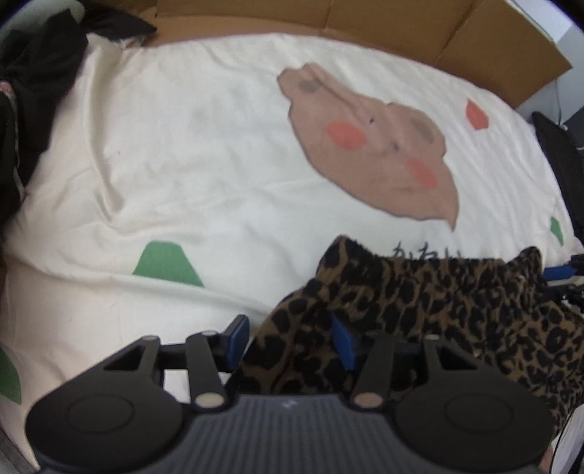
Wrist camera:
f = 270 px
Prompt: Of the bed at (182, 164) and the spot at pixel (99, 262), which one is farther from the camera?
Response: the bed at (182, 164)

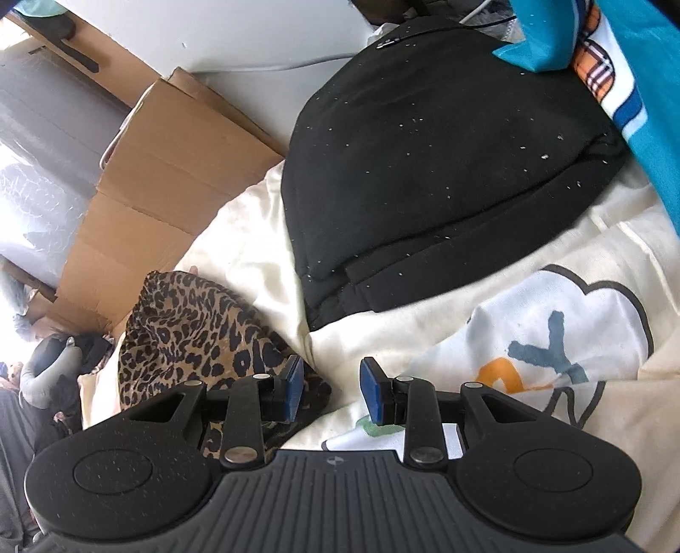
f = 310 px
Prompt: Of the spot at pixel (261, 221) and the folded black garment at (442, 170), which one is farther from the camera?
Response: the spot at pixel (261, 221)

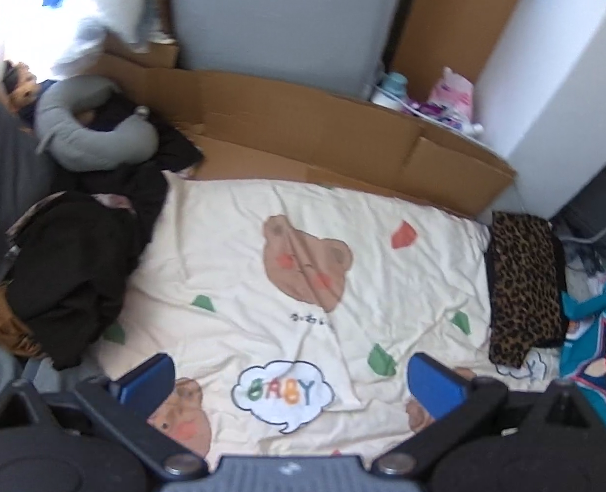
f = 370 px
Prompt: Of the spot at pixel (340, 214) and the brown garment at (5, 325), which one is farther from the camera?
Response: the spot at pixel (340, 214)

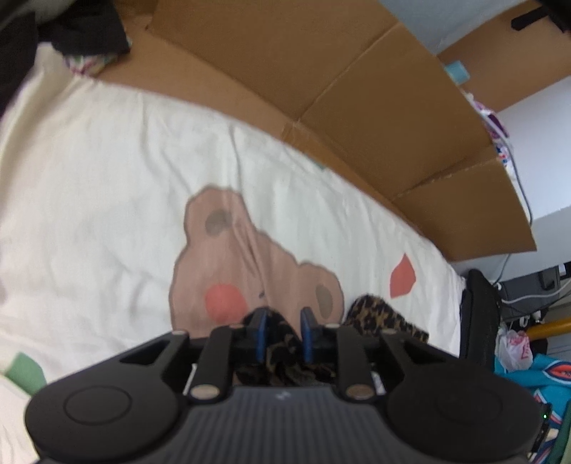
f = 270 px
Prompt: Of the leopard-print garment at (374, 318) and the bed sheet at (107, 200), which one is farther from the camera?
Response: the leopard-print garment

